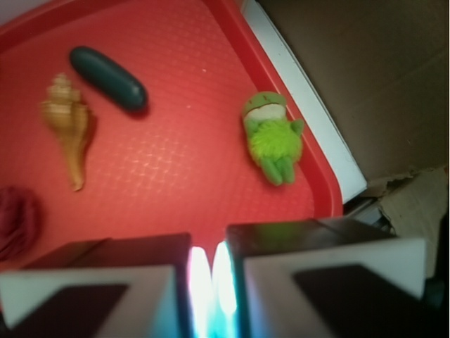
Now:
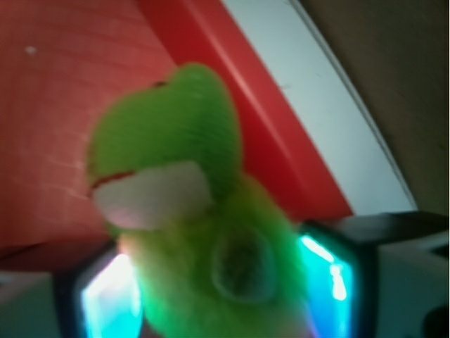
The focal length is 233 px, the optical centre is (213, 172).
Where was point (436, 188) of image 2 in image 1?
[354, 138]
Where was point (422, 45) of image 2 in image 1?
[340, 79]
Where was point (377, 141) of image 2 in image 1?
[329, 119]
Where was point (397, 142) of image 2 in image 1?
[337, 119]
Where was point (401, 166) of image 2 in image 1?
[340, 130]
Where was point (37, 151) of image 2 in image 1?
[202, 105]
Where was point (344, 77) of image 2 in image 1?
[315, 92]
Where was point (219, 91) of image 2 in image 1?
[269, 91]
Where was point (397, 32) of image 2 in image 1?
[332, 74]
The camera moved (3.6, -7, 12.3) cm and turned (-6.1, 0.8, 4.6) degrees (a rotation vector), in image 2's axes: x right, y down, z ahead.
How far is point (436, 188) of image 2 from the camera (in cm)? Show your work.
Match in image 1: (354, 138)
Lens distortion: too large to triangulate
Estimated depth ≈ 8.3 cm
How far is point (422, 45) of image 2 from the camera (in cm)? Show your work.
Match in image 1: (340, 79)
Lens distortion: too large to triangulate
Estimated depth ≈ 6.2 cm
